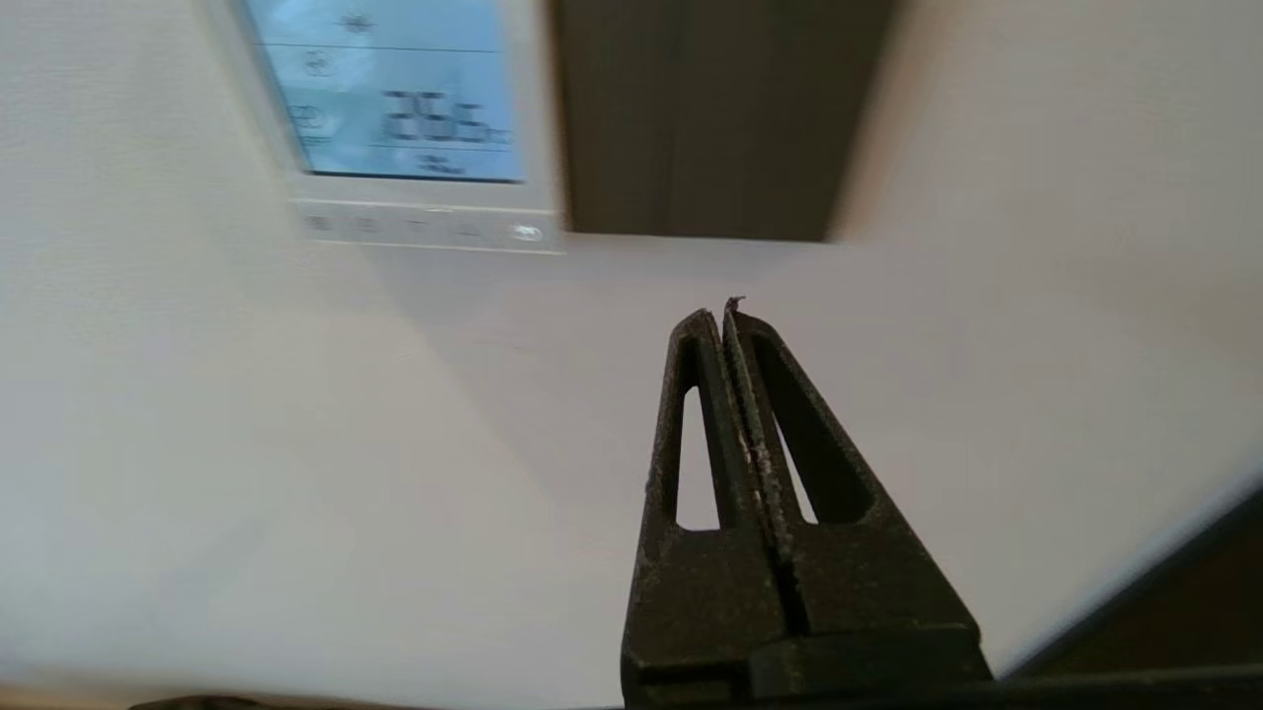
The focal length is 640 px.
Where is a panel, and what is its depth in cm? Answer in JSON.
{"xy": [395, 99], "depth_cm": 16.8}
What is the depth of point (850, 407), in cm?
26.8
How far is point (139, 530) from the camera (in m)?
0.348
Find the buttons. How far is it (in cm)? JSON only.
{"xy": [424, 227], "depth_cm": 19.6}
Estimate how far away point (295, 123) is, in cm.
17.4
